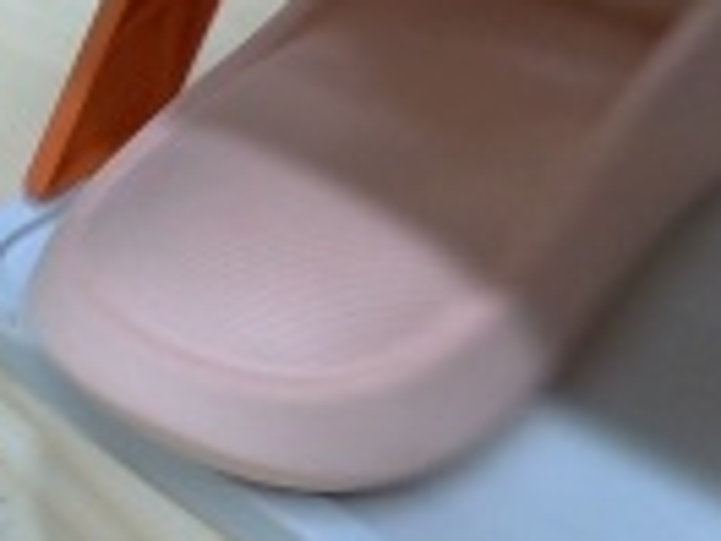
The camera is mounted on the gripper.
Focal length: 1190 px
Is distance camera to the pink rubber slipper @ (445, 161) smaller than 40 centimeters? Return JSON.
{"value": true}
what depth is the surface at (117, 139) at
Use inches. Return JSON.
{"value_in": 10.2}
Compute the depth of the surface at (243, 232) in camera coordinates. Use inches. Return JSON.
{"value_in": 7.9}
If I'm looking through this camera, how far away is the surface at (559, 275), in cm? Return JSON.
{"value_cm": 21.2}
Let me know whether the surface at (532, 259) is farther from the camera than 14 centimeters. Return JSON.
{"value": true}
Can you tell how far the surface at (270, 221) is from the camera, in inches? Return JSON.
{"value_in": 7.9}
